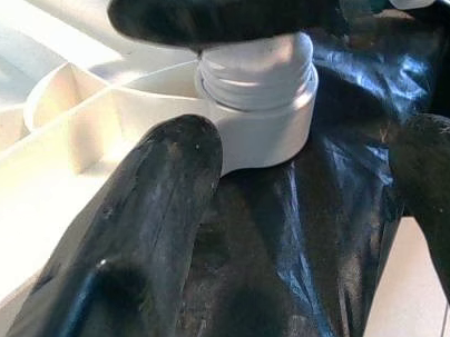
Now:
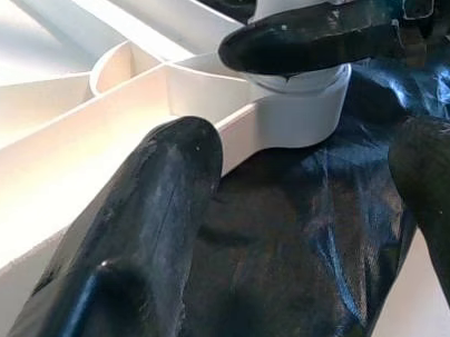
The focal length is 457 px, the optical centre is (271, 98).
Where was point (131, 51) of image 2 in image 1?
[73, 75]
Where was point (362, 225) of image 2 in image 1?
[338, 248]
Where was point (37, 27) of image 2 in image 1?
out of view
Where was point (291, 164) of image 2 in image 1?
[257, 185]
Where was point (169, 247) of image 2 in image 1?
on the gripper
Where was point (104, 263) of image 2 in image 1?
on the gripper
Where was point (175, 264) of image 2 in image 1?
on the gripper
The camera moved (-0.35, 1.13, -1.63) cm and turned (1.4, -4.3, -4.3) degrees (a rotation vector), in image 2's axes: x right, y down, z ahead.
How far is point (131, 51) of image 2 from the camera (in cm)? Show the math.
In image 1: (73, 75)
Lens distortion: small
Corrected for the turn = (73, 75) rotated by (-1.4, 4.3, 4.3) degrees = (114, 74)
Parallax in y = 74 - 51 = 23 px
Pixels from centre = 74 - 98 = -24 px
Depth = (focal length * move down - pixels from centre * move ahead) / parallax = (457 * 1.13 - (-24) * (-1.63)) / 23 = (516.41 - 39.12) / 23 = 477.29 / 23 = 20.8 cm
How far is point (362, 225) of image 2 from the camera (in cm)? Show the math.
In image 1: (338, 248)
Lens distortion: small
Corrected for the turn = (338, 248) rotated by (-1.4, 4.3, 4.3) degrees = (362, 269)
Parallax in y = 269 - 225 = 44 px
Pixels from centre = 269 - 98 = 171 px
Depth = (focal length * move down - pixels from centre * move ahead) / parallax = (457 * 1.13 - 171 * (-1.63)) / 44 = (516.41 - (-278.73)) / 44 = 795.14 / 44 = 18.1 cm
